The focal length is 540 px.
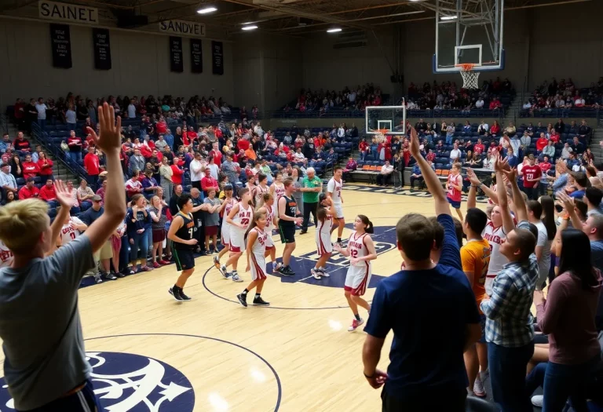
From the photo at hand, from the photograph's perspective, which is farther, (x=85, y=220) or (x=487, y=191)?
(x=85, y=220)

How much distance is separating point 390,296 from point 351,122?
26977 mm

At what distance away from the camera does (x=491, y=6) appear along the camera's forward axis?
18.5 meters

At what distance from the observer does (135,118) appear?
22.9 m

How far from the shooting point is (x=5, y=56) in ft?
68.9

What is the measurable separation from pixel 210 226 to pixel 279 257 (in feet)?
5.60

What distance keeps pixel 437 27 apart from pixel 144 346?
1446 cm

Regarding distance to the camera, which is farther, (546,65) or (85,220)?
(546,65)

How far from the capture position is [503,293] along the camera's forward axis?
3.71m

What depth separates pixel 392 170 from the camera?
22938 mm

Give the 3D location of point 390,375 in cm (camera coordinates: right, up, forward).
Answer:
(42, -81, 258)

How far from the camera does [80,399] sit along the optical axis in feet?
7.79

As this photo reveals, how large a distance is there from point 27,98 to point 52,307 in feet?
73.7

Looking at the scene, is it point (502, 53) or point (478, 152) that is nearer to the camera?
point (502, 53)

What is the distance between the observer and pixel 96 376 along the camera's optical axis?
6.20 m

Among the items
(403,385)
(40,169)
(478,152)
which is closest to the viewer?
(403,385)

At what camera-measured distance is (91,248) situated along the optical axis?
2.29m

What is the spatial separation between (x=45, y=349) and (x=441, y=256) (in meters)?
1.98

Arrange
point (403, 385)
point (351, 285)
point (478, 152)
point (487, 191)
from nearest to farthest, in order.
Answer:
point (403, 385), point (487, 191), point (351, 285), point (478, 152)

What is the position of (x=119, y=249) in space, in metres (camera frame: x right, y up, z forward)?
(-3.52, -0.85, 10.48)

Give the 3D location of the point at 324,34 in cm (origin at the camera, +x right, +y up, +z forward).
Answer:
(139, 1029, 3241)

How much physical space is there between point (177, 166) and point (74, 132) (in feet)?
18.5

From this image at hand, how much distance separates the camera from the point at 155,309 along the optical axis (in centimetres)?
864
